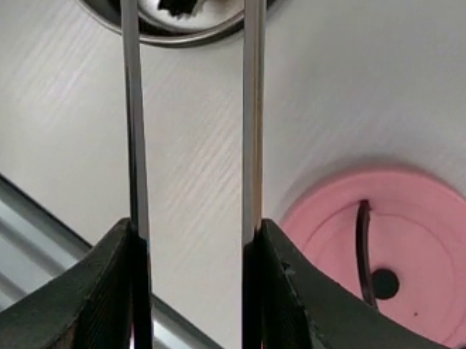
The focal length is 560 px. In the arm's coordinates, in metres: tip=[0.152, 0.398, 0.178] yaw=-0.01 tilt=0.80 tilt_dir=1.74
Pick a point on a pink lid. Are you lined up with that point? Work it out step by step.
Pink lid: at (431, 243)
Spot straight below the gripper: (251, 162)
Offset right in the picture ≈ 0.095 m
Offset up in the picture ≈ -0.038 m
Picture right, in the arm's axes = (cos(yaw), sin(yaw)) = (cos(-0.01), sin(-0.01)) = (1.000, -0.010)
Picture up, in the arm's axes = (-sin(yaw), cos(yaw)) = (0.010, 1.000)
Move = offset right × picture right + offset up × picture up = 0.095 × (1.000, -0.010) + (-0.038) × (0.010, 1.000) = (0.095, -0.039) m
Target = tip + move = (0.152, 0.398) + (0.095, -0.039) = (0.247, 0.359) m
Distance to move = √(0.095² + (-0.039)²) = 0.103 m
Lined up (within 0.02 m)? 0.103 ≥ 0.02, so no
